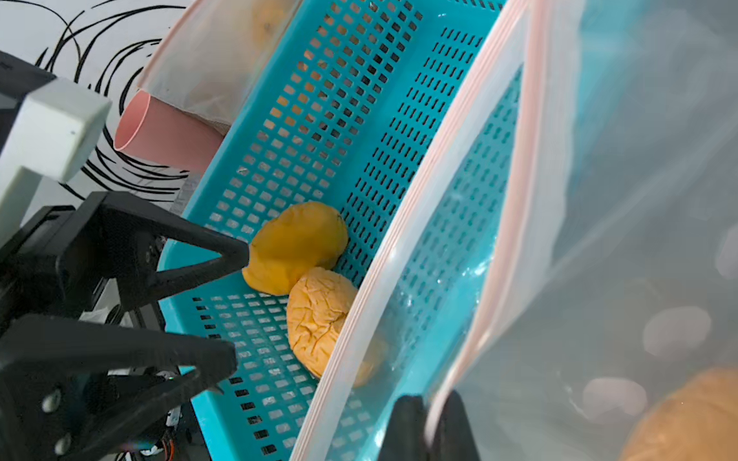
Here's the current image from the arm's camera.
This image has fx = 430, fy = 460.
How much distance lies between the spot at pixel (207, 14) and the spot at pixel (306, 405), point to point? (Unit: m) Leave out the unit. -> 0.252
how much behind the spot at pixel (306, 405) is the spot at pixel (300, 130)
(Unit: m) Leave out the unit. -> 0.079
Has the spot at pixel (247, 99) got more than 0.17m of space between it and the camera? -> yes
Give the depth of the spot at pixel (159, 129) relative to the camera. (Unit: m) Leave out the unit. -> 0.530
Is the spot at pixel (207, 14) farther from the camera than the spot at pixel (355, 88), or is it the other way around? -> spot at pixel (355, 88)
